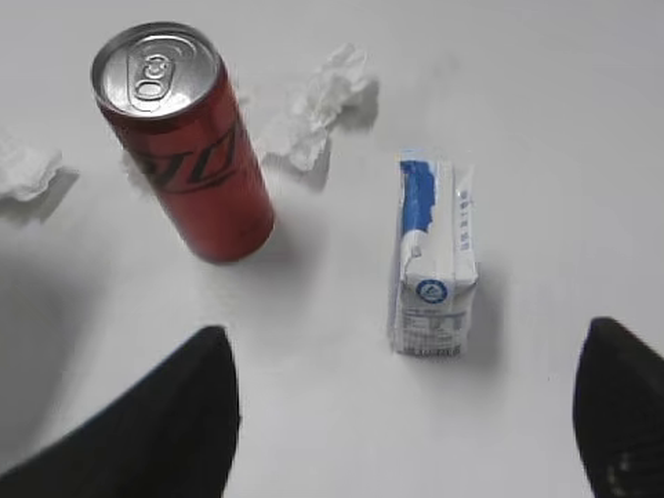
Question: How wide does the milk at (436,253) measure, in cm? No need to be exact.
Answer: Just about 3 cm.

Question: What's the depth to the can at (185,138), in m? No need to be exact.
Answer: I'd say 0.29 m.

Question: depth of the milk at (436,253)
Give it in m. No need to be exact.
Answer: I'd estimate 0.29 m.

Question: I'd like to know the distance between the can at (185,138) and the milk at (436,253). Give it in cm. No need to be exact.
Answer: 12 cm or so.

